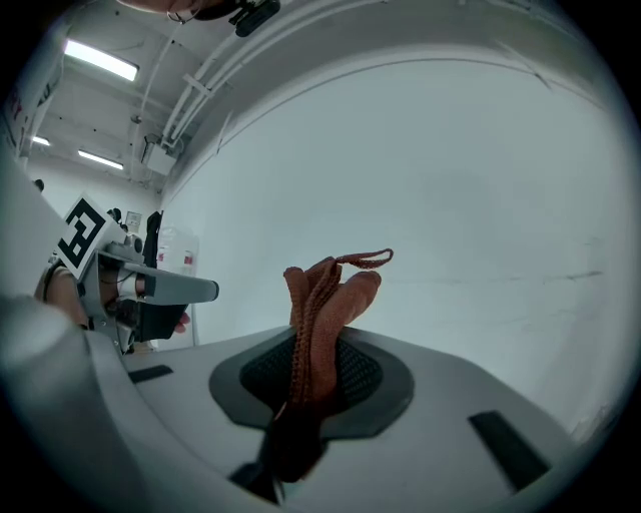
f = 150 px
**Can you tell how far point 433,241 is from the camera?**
The photo places point 433,241 at a depth of 34.2 centimetres.

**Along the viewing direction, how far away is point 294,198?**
In this image, the depth of point 294,198 is roughly 57.8 centimetres.

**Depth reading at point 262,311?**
The camera's distance to point 262,311 comes out to 57.2 centimetres.

